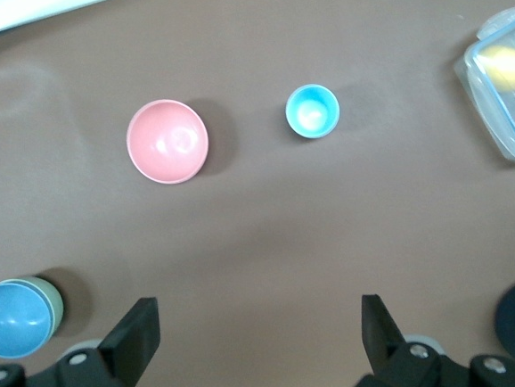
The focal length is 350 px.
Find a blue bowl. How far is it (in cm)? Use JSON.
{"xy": [24, 313], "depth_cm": 60.9}
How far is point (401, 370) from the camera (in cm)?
9.5
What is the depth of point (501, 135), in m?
0.510
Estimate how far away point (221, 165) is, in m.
0.604
